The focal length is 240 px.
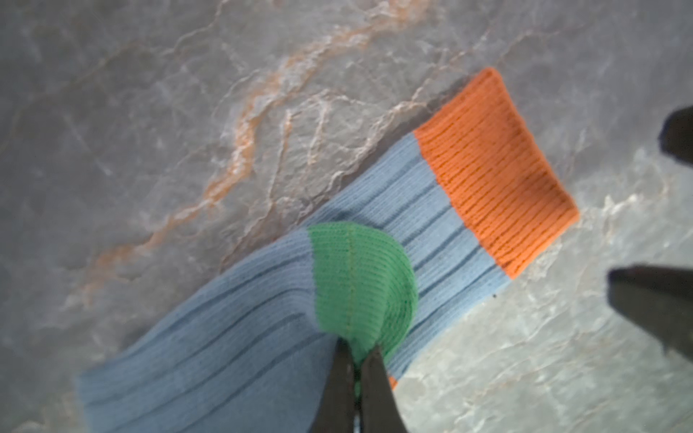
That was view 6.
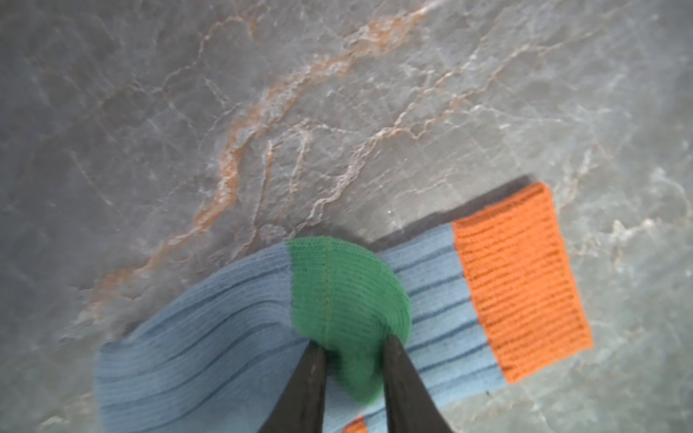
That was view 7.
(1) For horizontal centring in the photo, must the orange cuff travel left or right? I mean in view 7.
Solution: Left.
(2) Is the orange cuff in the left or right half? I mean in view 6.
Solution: Right.
